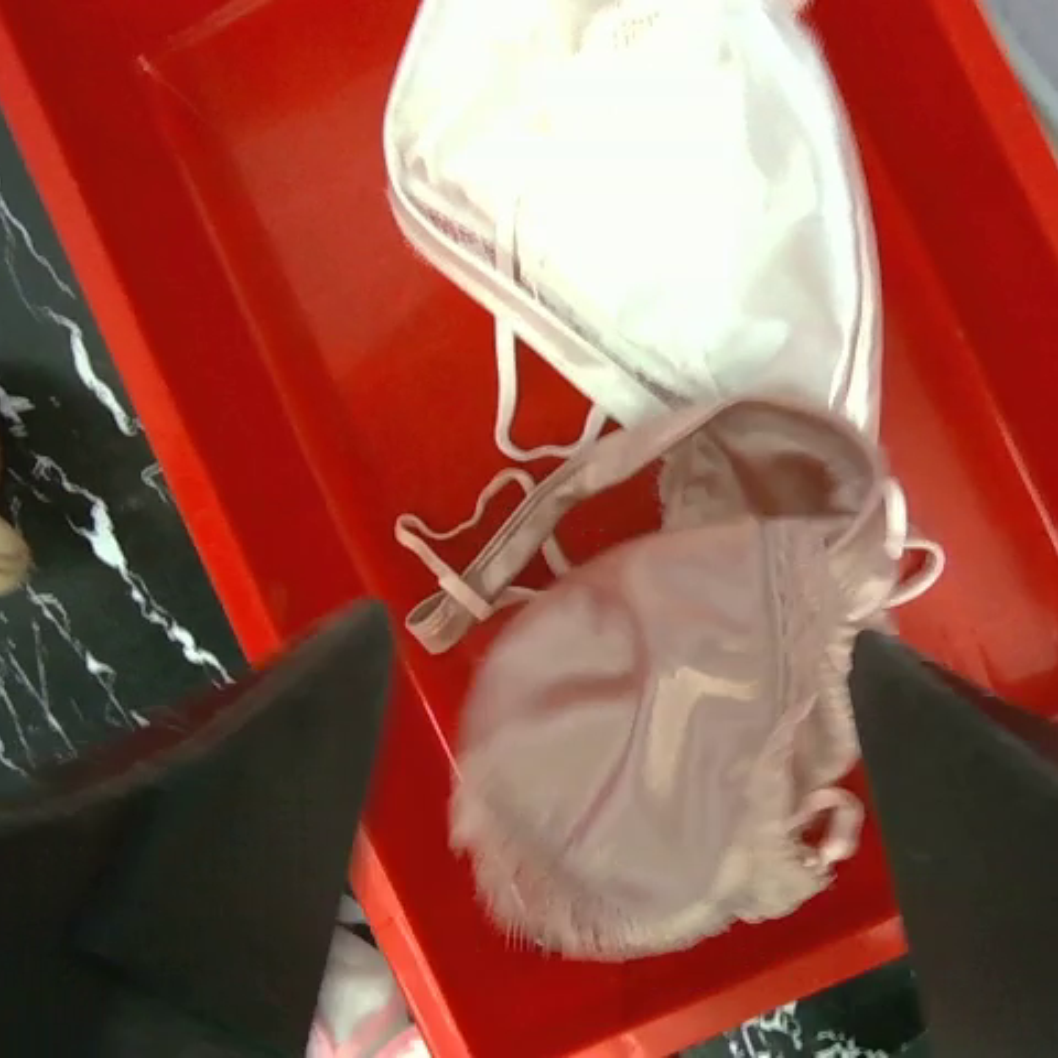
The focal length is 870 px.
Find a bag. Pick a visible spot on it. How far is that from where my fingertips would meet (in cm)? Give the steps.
Where the fingertips would meet: at (615, 651), depth ≈ 14.9 cm
Bag: at (629, 175), depth ≈ 29.7 cm
Forward = object depth - fingertip depth = 29.7 - 14.9 = 14.8 cm
Right of the fingertips ≈ 0.3 cm
Down from the fingertips ≈ -14.5 cm
Total distance = √(forward² + right² + down²) = √(14.8² + 0.3² + (-14.5)²) = 20.7 cm
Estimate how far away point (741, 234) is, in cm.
29.2
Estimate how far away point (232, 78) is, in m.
0.35
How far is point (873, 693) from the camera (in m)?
0.14
